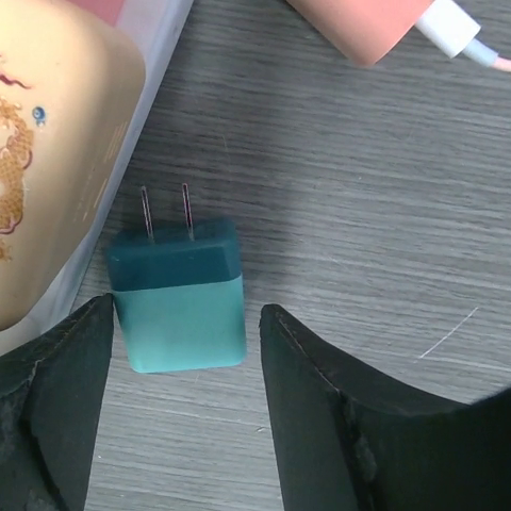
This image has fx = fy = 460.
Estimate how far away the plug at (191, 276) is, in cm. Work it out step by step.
True span: about 4.0 cm
Edges: (111, 283), (240, 272)
Apparent span = sqrt((240 - 111)^2 + (283 - 272)^2) = 129 px
Depth = focal length * true span / apparent span = 460 * 4.0 / 129 = 14.3 cm
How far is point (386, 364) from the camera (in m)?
0.178
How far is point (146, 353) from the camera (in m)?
0.150
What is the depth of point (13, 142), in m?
0.066
